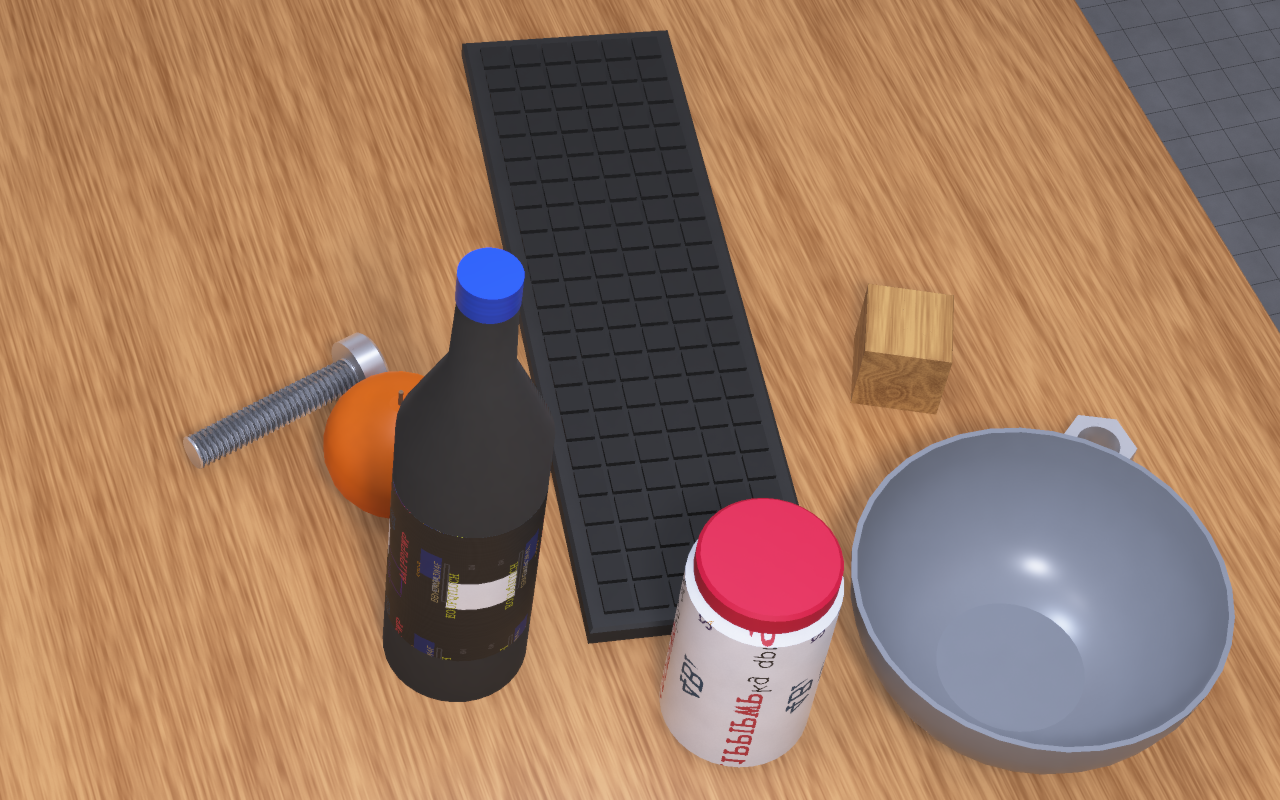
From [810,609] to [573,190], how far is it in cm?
40.7

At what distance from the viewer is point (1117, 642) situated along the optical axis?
1503 millimetres

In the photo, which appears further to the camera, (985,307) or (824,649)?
(985,307)

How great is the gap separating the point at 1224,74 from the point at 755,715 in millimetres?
1561

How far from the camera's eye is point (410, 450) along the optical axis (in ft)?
4.30

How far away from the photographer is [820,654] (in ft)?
4.53

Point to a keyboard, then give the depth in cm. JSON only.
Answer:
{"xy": [624, 311], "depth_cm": 160.1}

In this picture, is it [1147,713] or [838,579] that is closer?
[838,579]

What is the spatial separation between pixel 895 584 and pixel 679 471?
0.445 ft

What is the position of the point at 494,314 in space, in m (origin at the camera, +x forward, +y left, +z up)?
(1.237, 0.064, 0.038)

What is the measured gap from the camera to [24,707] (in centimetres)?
142.3

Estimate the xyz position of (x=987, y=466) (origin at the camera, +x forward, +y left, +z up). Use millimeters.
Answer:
(1506, -187, -36)

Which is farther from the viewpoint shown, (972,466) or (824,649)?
(972,466)

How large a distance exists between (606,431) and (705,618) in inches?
8.60

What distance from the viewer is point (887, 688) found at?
141.8cm

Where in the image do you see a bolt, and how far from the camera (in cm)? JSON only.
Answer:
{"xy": [288, 402], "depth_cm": 152.5}

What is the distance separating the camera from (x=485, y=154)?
65.88 inches

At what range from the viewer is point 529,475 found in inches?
51.68

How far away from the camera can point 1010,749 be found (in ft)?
4.52
